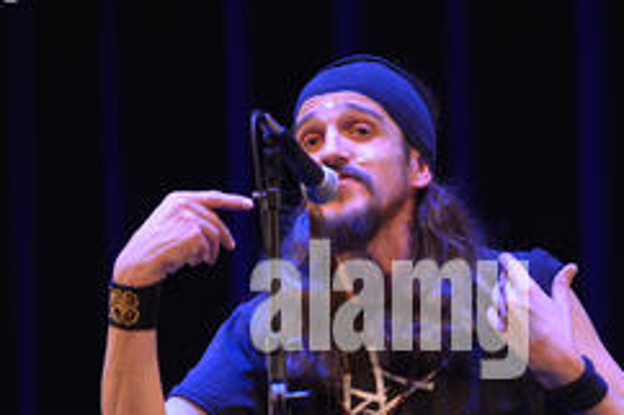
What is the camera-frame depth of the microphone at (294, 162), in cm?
344.2
